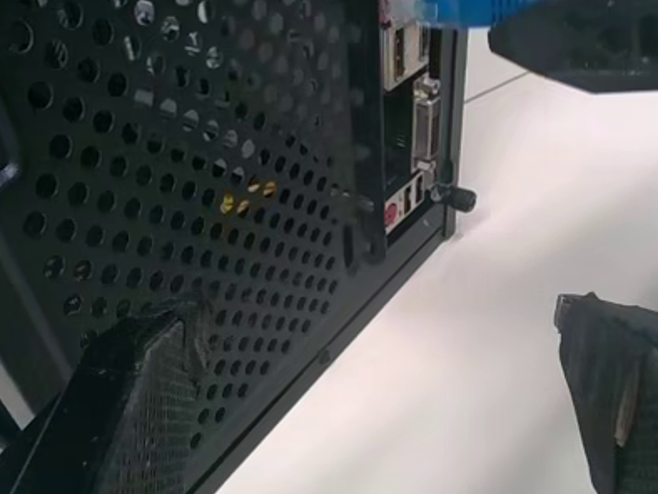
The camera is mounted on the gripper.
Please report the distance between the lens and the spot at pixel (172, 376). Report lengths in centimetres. 8.7 centimetres.
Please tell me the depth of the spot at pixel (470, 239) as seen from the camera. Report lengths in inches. 11.7 inches.
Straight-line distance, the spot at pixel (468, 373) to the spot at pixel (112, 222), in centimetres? 14.8 centimetres.
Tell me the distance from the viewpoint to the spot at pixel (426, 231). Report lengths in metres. 0.280 metres.
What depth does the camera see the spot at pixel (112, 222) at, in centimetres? 13.8 centimetres.
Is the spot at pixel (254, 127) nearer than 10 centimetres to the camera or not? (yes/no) No.
